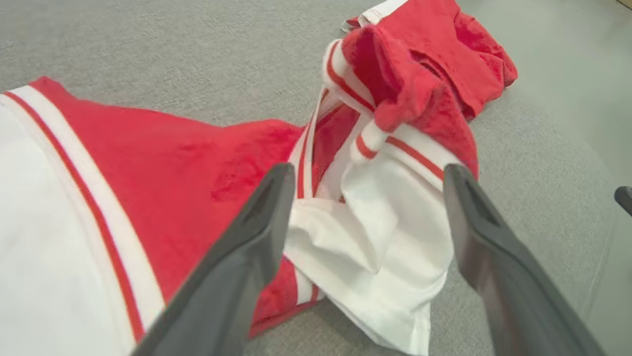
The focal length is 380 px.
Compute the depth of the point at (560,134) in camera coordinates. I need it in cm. 41.3 centimeters
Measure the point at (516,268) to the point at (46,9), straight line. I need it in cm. 32.8 centimeters
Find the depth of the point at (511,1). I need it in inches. 74.2 inches
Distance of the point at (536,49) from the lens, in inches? 62.5 inches
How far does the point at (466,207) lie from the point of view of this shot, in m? 0.087 meters
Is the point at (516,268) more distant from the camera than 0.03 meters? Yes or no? Yes
